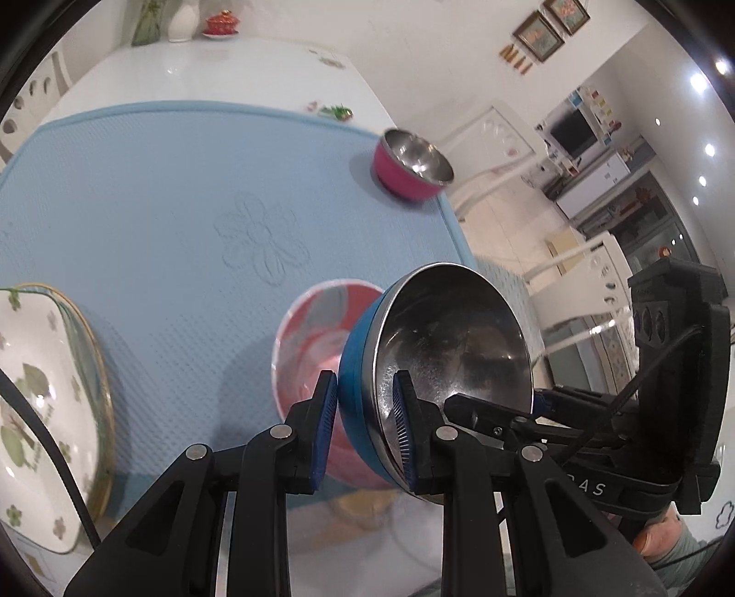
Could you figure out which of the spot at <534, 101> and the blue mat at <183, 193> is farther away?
spot at <534, 101>
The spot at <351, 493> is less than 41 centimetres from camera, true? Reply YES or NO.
YES
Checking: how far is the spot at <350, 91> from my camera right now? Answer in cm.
49.1
